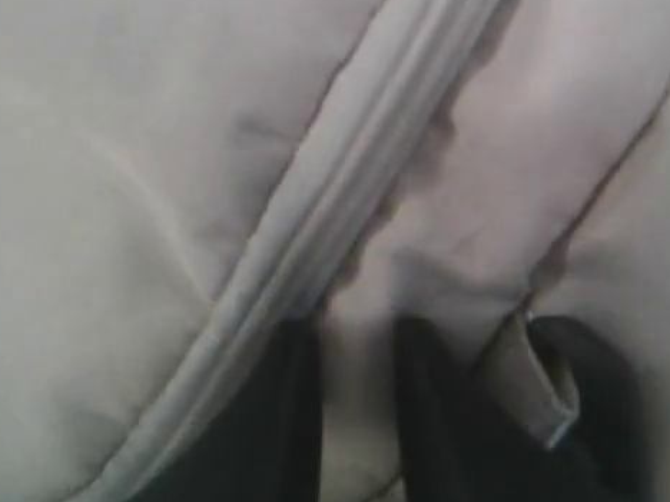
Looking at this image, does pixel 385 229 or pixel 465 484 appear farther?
pixel 385 229

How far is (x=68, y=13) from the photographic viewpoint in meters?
0.126

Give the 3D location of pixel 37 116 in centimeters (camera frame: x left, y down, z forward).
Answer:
(5.6, -2.5, 13.2)

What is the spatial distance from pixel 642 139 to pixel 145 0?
0.087 metres

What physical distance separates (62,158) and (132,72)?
0.072ft

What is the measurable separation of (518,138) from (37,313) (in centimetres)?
9.5

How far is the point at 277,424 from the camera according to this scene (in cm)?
8.7

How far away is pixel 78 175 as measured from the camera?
0.436 feet

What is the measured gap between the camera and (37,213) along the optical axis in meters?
0.135

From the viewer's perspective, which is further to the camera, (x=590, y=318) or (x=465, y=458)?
(x=590, y=318)

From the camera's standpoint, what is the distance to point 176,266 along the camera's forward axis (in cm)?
13.0

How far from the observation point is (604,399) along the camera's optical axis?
0.377ft

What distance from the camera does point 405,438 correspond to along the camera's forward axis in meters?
0.106

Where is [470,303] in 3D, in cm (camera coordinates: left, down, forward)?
(-2.3, 0.9, 11.9)

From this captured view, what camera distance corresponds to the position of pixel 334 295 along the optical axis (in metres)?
0.125

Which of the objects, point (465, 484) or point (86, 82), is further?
point (86, 82)

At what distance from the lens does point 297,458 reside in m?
0.091

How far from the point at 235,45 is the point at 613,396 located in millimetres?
84

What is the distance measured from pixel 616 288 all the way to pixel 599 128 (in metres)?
0.026

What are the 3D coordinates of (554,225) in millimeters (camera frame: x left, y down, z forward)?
(-35, -4, 114)

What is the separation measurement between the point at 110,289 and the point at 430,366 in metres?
0.066
